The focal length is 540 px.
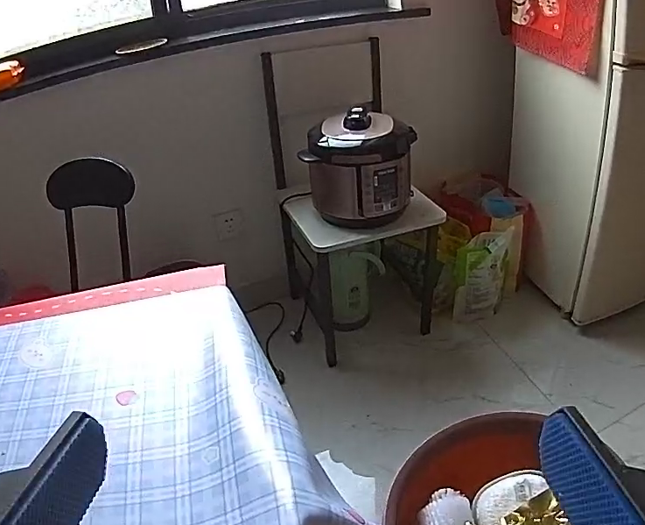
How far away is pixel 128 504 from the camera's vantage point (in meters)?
0.455

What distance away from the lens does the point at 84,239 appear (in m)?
1.532

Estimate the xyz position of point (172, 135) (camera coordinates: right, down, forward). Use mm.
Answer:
(-433, -367, 1490)

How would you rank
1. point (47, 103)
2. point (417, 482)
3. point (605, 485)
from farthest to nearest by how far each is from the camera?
point (47, 103) > point (417, 482) > point (605, 485)

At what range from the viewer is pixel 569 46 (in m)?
1.295

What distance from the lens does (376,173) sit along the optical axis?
131.9cm

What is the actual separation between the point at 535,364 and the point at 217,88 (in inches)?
49.11

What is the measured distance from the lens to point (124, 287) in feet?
2.500

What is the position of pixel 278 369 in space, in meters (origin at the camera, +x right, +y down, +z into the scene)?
(-0.132, 0.324, 1.610)

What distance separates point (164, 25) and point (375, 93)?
0.684 m

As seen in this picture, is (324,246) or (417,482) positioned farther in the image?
(324,246)

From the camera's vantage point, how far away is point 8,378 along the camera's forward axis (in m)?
0.610

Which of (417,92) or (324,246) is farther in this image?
(417,92)

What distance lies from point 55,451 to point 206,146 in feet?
5.009

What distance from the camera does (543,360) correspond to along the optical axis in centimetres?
154.0

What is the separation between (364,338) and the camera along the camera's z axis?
5.582ft

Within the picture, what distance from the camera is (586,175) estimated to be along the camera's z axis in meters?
1.405

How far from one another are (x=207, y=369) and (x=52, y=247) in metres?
1.151

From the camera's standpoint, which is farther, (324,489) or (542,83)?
(542,83)

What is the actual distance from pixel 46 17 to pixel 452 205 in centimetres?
144.6

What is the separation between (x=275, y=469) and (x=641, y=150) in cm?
136.3

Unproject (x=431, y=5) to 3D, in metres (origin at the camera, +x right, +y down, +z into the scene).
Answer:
(0.345, -0.812, 1.548)

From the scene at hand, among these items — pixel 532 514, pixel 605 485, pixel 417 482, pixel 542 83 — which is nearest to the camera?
pixel 605 485
